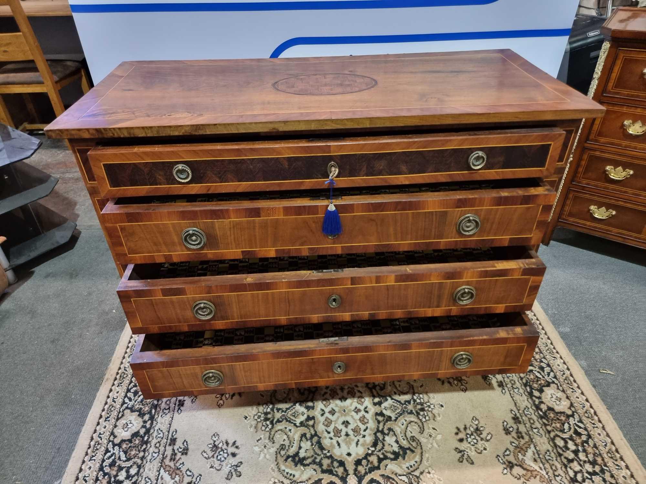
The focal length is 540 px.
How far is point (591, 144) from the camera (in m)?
1.66
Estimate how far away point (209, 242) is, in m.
1.13
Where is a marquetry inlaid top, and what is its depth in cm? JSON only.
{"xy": [317, 96], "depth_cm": 116.4}
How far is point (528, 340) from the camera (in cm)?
120.9
